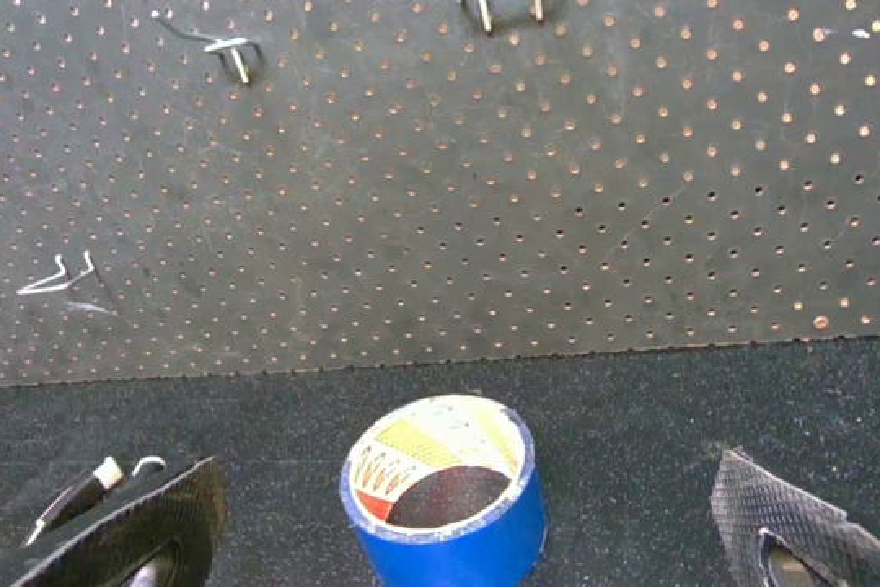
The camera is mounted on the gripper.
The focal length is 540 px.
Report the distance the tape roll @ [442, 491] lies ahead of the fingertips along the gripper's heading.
13.6 centimetres.
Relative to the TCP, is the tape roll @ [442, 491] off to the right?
No.
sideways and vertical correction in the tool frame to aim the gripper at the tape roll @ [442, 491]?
Left by 1.8 centimetres, then down by 16.0 centimetres.
